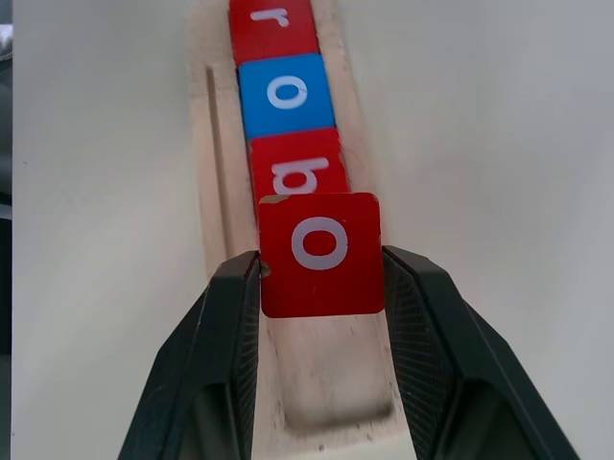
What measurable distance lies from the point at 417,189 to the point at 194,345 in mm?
95

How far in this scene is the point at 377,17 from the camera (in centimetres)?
14.7

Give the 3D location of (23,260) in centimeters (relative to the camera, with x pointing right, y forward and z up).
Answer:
(-10.0, 13.6, -1.1)

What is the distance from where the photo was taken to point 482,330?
6.4cm

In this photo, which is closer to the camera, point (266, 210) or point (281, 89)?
point (266, 210)

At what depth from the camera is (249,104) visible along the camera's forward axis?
126mm

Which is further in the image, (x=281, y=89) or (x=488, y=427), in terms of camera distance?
(x=281, y=89)

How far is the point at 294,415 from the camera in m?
0.11

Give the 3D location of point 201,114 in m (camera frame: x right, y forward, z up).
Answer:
(-0.035, 0.134, 0.041)

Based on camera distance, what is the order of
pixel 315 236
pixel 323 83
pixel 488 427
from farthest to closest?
pixel 323 83 → pixel 315 236 → pixel 488 427

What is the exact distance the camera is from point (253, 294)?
0.08 metres

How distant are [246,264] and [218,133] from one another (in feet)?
0.21

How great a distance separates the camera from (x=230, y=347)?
6.3 centimetres

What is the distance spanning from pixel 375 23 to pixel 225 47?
5.9 cm

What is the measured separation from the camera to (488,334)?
0.209ft

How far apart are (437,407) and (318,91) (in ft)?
0.33

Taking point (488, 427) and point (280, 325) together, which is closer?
point (488, 427)

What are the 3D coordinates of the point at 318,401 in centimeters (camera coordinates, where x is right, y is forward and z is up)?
(0.5, 10.9, -5.0)

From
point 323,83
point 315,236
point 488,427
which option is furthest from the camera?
point 323,83

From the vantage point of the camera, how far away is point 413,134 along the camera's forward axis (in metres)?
0.14

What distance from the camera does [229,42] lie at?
0.454 feet

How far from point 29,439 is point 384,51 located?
0.595 ft

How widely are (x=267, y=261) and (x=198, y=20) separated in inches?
4.07
